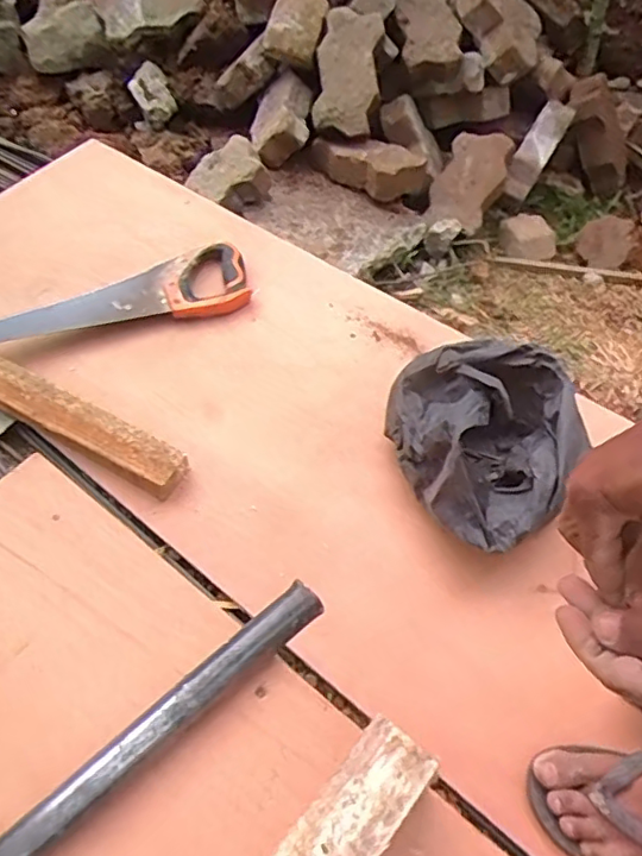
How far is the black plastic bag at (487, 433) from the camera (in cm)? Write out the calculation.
Edges: (490, 338), (490, 553)
Real size ≈ 25.2 cm
Size in the image = 553 − 338 = 215 px
Focal length ≈ 660 px
Depth = focal length × real size ÷ size in the image = 660 × 25.2 ÷ 215 = 77.4 cm
